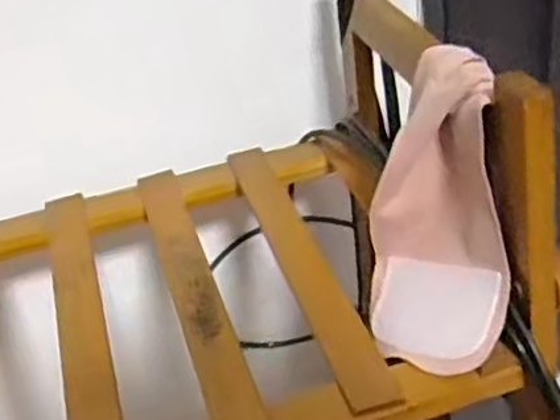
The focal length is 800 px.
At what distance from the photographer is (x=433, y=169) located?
334 mm

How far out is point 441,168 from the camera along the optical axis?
33.2 centimetres

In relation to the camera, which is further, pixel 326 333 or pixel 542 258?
pixel 326 333

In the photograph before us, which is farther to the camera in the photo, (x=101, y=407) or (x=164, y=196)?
(x=164, y=196)

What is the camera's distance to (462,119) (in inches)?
11.89

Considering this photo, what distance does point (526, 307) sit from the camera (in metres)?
0.307

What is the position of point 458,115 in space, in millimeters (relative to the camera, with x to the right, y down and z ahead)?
(68, -36, 303)

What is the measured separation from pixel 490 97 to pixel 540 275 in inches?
2.78

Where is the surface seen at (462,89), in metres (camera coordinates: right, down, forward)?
(0.070, -0.046, 0.304)

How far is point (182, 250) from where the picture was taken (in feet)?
1.303

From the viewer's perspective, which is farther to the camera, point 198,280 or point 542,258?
point 198,280

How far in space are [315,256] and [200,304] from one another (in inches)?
2.25

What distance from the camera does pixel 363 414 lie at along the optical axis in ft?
1.002

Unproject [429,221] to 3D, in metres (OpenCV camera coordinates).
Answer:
(0.064, 0.005, 0.341)

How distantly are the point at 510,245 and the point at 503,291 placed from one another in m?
0.018

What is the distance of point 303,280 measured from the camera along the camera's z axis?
1.188 feet

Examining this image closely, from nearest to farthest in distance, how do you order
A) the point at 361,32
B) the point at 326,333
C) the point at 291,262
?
the point at 326,333
the point at 291,262
the point at 361,32

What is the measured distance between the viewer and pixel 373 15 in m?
0.409

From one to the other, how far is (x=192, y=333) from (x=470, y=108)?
0.498ft

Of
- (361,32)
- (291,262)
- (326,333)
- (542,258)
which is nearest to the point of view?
(542,258)

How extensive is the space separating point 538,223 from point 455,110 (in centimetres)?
5.3

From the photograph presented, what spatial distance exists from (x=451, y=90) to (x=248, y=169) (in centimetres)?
16.5

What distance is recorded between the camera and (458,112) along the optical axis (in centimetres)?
30.3
